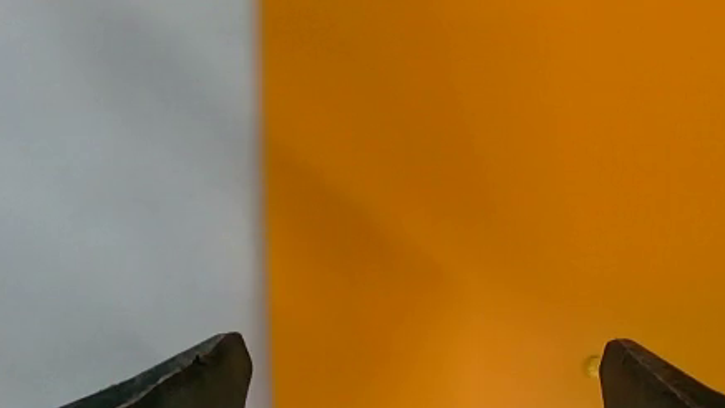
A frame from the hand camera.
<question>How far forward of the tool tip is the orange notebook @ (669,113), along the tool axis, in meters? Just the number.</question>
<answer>0.117</answer>
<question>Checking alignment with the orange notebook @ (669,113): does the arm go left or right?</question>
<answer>right</answer>
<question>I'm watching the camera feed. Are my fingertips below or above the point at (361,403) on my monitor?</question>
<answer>above</answer>
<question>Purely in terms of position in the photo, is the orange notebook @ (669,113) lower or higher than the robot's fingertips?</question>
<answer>higher</answer>
